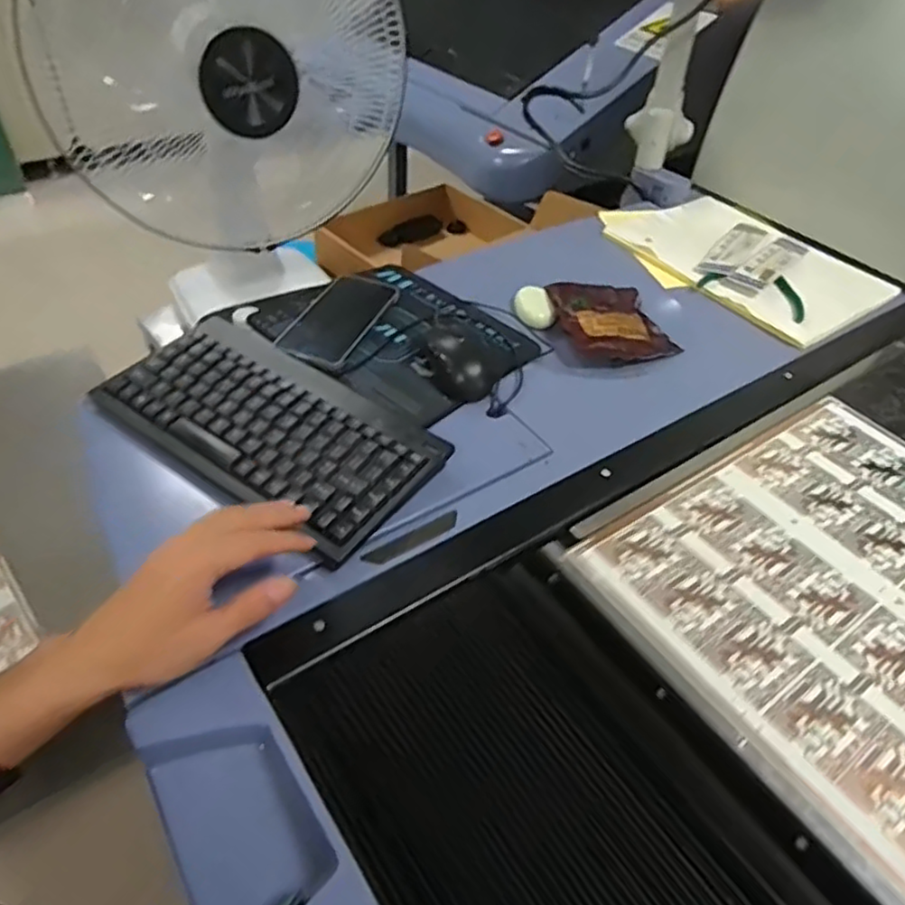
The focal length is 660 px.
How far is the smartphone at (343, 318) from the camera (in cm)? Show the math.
Edge pixels: (373, 279), (305, 361)
Actual size across the line of sight ≈ 11.3 cm
Apparent size = √((373 - 305)² + (361 - 279)²) = 107 px
Distance from the camera = focal length · actual size / apparent size = 660 · 11.3 / 107 = 69.7 cm
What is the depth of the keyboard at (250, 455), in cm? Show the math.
Edge pixels: (159, 350), (394, 512)
Actual size across the line of sight ≈ 24.7 cm
Apparent size = √((394 - 159)² + (512 - 350)²) = 285 px
Distance from the camera = focal length · actual size / apparent size = 660 · 24.7 / 285 = 57.2 cm
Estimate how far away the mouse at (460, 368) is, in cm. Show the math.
Edge pixels: (460, 326), (460, 402)
Actual size across the line of sight ≈ 7.5 cm
Apparent size = 402 - 326 = 76 px
Distance from the camera = focal length · actual size / apparent size = 660 · 7.5 / 76 = 65.1 cm
